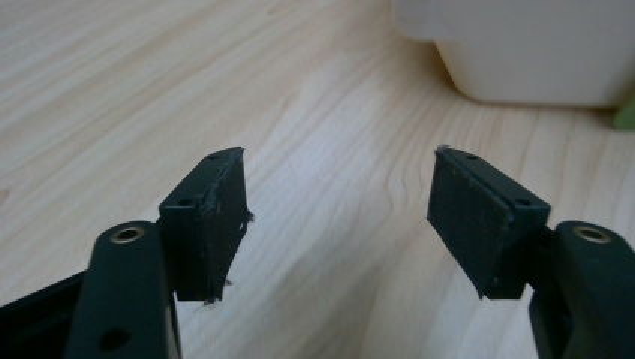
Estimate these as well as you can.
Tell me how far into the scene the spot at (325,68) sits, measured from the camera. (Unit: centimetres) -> About 18.6 cm.
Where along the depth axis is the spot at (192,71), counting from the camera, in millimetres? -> Its depth is about 189 mm.
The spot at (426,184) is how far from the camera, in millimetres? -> It's roughly 147 mm from the lens.
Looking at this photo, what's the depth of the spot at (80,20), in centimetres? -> Looks like 21.5 cm.
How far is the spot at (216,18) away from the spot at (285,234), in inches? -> That's roughly 6.2 in.
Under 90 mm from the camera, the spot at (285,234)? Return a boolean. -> false
